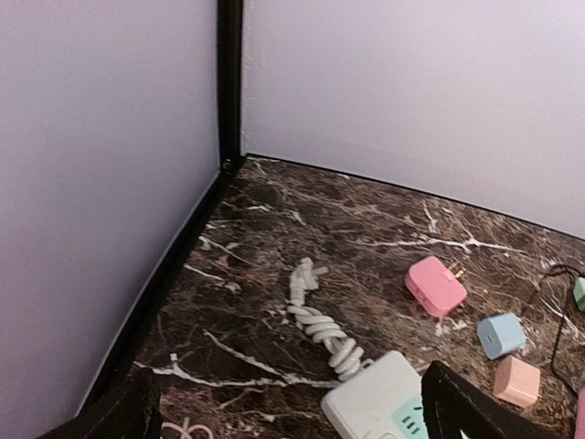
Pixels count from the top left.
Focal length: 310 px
1. I need to center on the pink adapter seen at 431,283. Shift left or right?
right
2. Tool tip moves 10 inches along its heading. Still short of the pink adapter seen at 431,283 afterwards? Reply YES or NO.
NO
